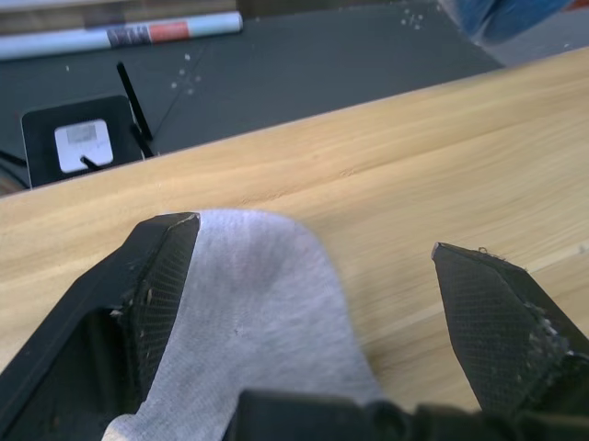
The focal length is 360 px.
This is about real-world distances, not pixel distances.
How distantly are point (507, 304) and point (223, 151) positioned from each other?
16.4 cm

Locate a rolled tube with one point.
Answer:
(130, 32)

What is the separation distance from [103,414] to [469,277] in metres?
0.083

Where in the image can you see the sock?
[262, 312]

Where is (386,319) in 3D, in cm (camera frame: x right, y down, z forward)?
(4.3, 4.7, 17.1)

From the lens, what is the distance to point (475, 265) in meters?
0.085

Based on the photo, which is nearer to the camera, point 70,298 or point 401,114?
point 70,298

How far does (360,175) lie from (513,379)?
146 millimetres

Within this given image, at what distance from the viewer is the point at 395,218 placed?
7.70 inches

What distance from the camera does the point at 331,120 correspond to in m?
0.217

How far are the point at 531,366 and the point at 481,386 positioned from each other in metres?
0.017

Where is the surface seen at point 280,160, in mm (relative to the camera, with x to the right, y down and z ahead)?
(-8, -33, 203)

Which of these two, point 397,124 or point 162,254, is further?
point 397,124

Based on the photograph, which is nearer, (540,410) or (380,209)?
(540,410)

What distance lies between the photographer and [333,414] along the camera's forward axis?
0.051 metres

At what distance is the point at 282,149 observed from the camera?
20.6cm

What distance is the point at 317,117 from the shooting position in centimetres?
21.7

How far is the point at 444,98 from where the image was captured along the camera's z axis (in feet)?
0.762

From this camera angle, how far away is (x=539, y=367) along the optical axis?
0.208 feet
